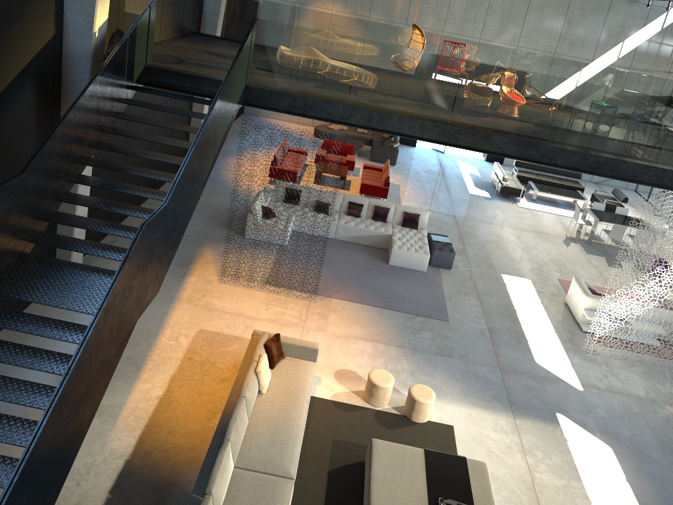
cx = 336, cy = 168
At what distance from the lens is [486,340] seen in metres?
10.7

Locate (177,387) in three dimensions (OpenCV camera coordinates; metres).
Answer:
(-2.25, 3.10, 8.16)

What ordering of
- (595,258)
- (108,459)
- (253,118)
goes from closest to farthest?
(108,459), (595,258), (253,118)

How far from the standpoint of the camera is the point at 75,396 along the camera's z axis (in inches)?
203

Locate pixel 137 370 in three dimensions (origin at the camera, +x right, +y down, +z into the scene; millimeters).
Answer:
(-2882, 2922, 8333)

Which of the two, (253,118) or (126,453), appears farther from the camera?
(253,118)

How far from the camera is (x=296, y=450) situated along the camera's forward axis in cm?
702

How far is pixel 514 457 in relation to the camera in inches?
318

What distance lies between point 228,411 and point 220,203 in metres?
7.76

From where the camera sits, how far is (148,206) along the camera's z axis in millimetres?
13479

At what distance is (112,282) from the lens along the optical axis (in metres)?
5.60

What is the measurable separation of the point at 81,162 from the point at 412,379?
605 centimetres

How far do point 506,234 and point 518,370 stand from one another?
6310 millimetres

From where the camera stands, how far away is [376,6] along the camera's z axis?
70.2 feet

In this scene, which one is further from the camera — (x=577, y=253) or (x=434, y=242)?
(x=577, y=253)

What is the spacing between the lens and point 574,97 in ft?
68.6

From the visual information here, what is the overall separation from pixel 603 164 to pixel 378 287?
4902 mm

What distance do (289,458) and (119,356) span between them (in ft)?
7.84

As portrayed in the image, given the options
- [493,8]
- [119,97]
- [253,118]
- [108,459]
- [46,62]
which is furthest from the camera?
[253,118]

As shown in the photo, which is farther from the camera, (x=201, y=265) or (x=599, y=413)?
(x=201, y=265)

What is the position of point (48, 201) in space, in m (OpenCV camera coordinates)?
(-3.72, 0.43, 7.46)

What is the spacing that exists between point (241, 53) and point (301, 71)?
8.87m

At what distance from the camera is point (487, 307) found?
39.1 ft
